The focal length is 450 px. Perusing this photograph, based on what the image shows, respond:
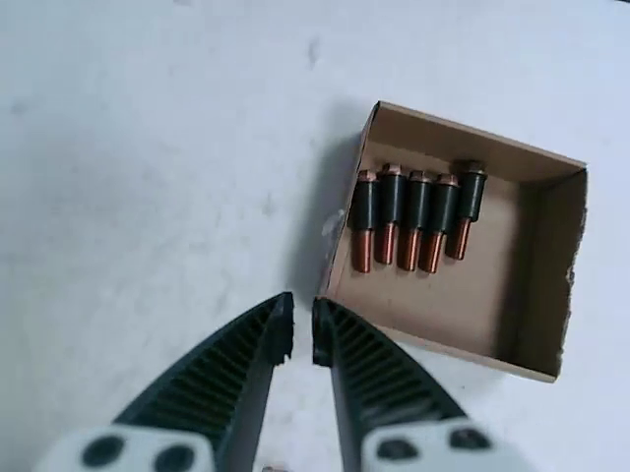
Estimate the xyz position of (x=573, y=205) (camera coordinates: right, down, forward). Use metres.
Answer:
(0.174, -0.017, 0.297)

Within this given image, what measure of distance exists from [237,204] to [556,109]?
0.254 meters

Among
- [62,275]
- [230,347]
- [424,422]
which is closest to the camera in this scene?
[424,422]

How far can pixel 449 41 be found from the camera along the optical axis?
1.146ft

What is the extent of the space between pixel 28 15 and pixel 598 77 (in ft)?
1.426

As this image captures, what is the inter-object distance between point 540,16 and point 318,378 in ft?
1.082

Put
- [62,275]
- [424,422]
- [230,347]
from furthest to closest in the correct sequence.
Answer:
[62,275] → [230,347] → [424,422]

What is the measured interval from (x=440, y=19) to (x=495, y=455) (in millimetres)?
352

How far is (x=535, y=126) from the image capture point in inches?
13.51

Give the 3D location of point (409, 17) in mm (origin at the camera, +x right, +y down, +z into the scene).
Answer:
(78, -166, 350)

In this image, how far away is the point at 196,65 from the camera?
32.8cm

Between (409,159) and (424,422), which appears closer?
(424,422)

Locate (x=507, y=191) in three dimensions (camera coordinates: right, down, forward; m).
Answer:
(0.146, -0.029, 0.333)

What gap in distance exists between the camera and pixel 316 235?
1.039ft

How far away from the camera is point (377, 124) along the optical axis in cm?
30.6

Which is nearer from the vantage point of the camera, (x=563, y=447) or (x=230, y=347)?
(x=230, y=347)

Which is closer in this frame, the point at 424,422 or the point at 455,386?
the point at 424,422

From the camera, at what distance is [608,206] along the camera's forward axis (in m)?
0.338

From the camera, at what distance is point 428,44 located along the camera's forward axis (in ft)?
1.140

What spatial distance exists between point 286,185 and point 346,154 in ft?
0.164

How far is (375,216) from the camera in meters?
0.305

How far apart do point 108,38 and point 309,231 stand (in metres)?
0.201

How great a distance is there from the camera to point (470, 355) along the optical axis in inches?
10.63
